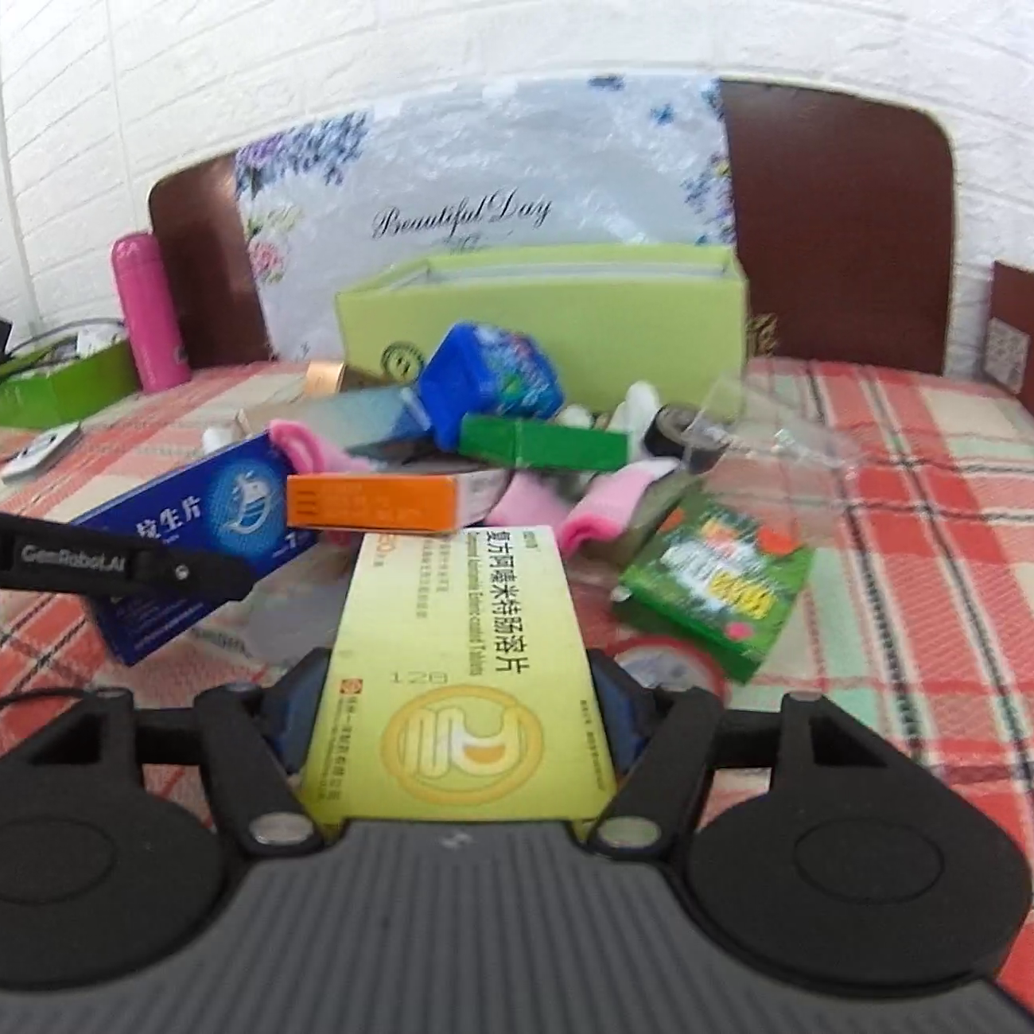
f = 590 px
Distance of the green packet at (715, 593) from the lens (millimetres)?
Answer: about 194 mm
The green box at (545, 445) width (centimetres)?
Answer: about 2.4 cm
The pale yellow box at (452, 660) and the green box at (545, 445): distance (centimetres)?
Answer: about 15.9 cm
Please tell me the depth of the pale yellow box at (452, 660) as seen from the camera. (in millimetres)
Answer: about 125 mm
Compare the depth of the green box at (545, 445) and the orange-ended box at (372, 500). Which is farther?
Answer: the green box
